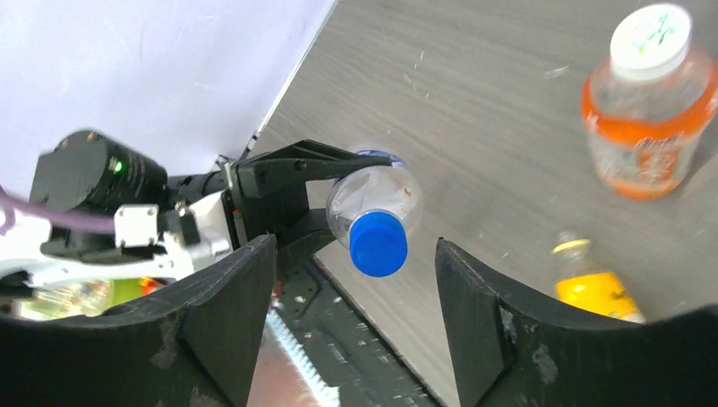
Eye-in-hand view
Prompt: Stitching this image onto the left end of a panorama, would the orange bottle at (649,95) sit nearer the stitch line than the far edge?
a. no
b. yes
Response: b.

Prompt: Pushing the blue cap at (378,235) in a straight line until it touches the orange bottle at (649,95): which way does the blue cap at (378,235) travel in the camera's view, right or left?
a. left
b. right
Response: b.

